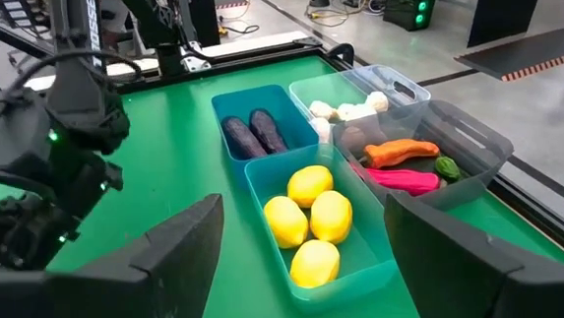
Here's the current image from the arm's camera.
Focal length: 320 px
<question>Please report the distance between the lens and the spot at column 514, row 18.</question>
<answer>Its depth is about 331.7 centimeters.</answer>
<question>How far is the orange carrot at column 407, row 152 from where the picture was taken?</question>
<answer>Around 49.2 centimeters.</answer>
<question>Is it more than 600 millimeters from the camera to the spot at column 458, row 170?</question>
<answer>nope</answer>
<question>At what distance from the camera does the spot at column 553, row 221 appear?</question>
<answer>41.0 centimeters or so.</answer>
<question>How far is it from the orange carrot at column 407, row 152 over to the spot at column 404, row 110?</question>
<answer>6.7 centimeters</answer>
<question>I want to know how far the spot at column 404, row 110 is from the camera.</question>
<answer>50.7 centimeters.</answer>
